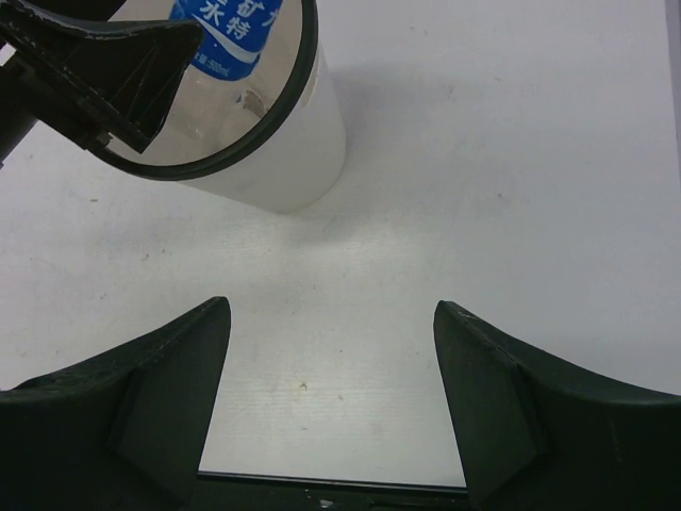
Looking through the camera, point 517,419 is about 8.1 centimeters away.
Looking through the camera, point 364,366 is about 48.4 centimeters away.
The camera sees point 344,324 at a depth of 49.1 centimeters.
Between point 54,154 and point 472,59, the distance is 57.0 centimeters.
